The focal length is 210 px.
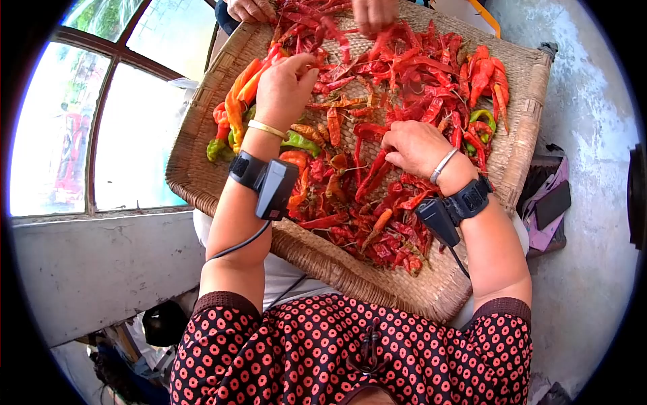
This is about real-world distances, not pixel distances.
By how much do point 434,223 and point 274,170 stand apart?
19.4 centimetres

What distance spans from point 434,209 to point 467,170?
6.0 centimetres

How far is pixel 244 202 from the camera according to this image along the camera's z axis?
0.23 m

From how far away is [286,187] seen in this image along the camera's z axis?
22.2 centimetres

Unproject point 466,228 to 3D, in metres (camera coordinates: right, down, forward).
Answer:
(0.171, 0.039, 0.214)

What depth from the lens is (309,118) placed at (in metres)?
0.36

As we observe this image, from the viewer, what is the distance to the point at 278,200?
225 millimetres

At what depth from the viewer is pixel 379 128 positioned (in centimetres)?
30.9

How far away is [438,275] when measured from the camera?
11.61 inches

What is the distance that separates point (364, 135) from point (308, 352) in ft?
1.05

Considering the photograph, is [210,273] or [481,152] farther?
[481,152]

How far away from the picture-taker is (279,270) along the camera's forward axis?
14.46 inches

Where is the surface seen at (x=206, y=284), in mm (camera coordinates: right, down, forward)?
(-150, 108, 207)

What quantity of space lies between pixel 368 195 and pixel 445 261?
17.7cm

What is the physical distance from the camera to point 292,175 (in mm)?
219

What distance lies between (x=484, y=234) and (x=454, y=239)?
42 mm

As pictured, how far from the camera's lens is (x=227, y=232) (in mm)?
234

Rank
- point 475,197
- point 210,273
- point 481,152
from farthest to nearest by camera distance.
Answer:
point 481,152 > point 210,273 > point 475,197

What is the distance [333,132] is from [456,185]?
0.22 m

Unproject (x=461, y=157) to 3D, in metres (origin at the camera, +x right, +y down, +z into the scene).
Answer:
(0.159, -0.047, 0.208)

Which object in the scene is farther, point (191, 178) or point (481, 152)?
point (191, 178)

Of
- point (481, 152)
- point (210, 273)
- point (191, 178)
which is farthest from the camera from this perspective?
point (191, 178)
